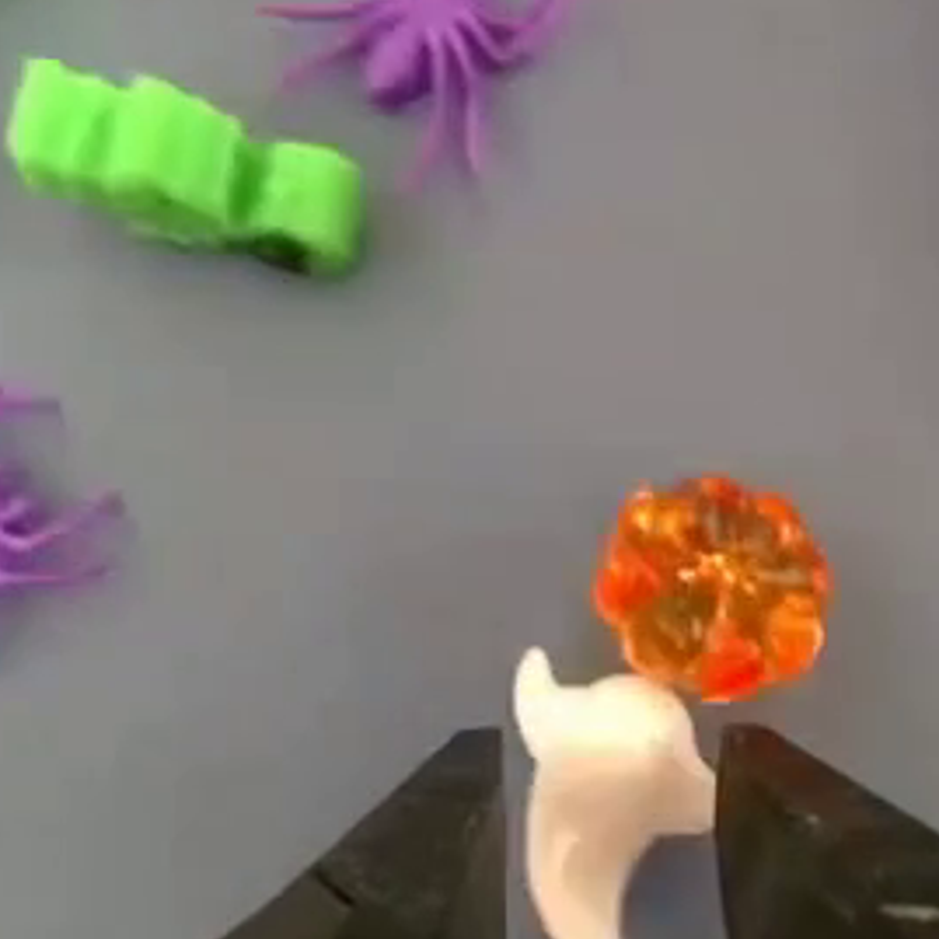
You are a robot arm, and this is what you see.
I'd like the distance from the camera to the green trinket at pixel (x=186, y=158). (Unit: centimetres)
11.0 centimetres.

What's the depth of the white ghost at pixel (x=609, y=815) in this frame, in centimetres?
About 11.8 centimetres from the camera.

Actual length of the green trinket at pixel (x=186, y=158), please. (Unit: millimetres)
Around 36 millimetres, longest side.

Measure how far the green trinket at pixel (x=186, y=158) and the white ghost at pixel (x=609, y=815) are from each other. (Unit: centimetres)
About 7.8 centimetres apart.

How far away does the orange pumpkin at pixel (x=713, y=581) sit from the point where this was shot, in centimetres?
Estimated at 11.1 centimetres.

